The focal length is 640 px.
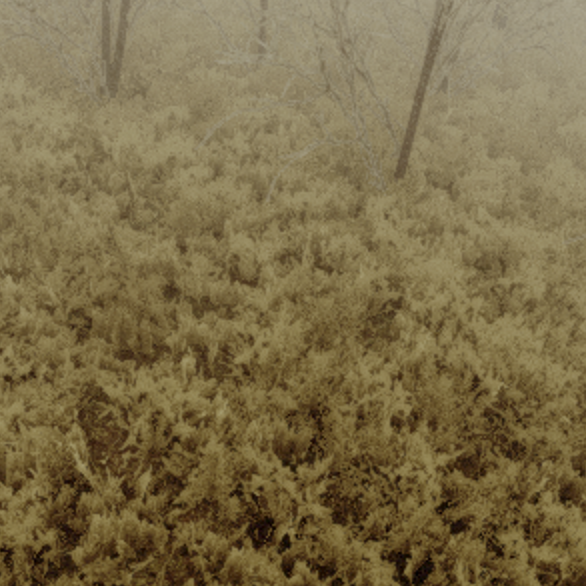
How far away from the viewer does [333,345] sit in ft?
17.9

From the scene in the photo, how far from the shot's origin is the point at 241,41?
9228 mm

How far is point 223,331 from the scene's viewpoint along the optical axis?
18.1 ft

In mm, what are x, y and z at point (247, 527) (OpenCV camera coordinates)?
(-252, 1486, 4338)

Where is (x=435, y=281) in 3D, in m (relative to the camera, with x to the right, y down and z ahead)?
(1.37, -0.12, 5.95)

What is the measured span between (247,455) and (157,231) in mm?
2387

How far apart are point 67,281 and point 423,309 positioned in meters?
2.91

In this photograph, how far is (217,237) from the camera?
671 cm

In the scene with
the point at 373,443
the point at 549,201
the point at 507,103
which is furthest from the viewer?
the point at 507,103

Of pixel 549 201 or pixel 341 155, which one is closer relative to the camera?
pixel 549 201

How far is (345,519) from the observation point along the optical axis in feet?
15.1

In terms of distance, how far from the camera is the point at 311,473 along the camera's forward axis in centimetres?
433

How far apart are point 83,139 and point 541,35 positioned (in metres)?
8.50

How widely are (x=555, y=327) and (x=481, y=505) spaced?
6.57ft

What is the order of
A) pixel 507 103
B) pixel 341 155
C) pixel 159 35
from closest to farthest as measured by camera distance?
pixel 341 155 < pixel 159 35 < pixel 507 103

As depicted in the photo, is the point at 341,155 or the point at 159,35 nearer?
the point at 341,155

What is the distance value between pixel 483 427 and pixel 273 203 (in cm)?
325

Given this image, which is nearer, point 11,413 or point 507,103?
point 11,413

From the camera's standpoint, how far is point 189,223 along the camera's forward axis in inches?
256

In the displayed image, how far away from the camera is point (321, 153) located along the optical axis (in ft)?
24.0

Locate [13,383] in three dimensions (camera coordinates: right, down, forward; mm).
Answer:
(-1979, 632, 5186)

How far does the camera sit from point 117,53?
24.1 feet

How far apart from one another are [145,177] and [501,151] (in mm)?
4558
